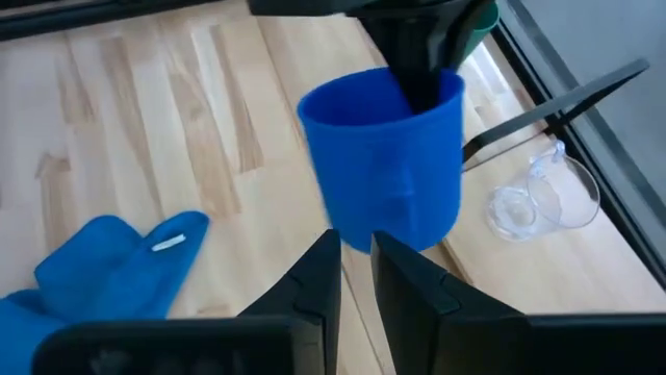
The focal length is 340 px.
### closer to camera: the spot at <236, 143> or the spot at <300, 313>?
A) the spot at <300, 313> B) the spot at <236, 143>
A)

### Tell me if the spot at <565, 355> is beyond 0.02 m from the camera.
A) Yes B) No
A)

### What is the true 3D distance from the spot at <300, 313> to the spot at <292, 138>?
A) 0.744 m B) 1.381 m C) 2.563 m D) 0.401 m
D)

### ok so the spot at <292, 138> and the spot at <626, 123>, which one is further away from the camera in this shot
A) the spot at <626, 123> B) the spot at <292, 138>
A)

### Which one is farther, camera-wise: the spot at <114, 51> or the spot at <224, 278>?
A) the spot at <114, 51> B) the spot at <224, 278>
A)

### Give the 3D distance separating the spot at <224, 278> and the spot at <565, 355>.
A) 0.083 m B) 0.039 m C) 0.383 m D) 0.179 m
C)

